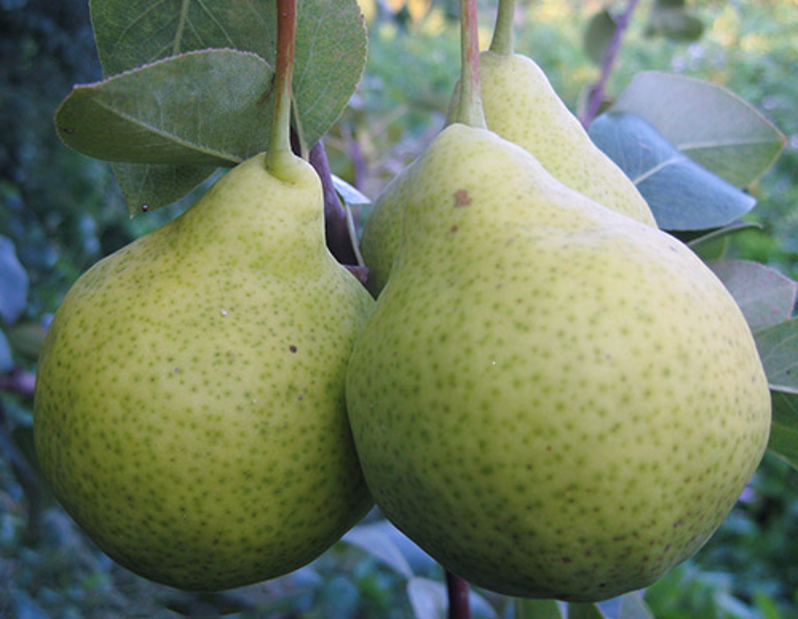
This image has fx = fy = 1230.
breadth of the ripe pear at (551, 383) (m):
0.077
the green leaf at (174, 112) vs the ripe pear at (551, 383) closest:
ripe pear
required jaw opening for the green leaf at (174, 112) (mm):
22
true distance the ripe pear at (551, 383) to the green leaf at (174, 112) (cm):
9.9
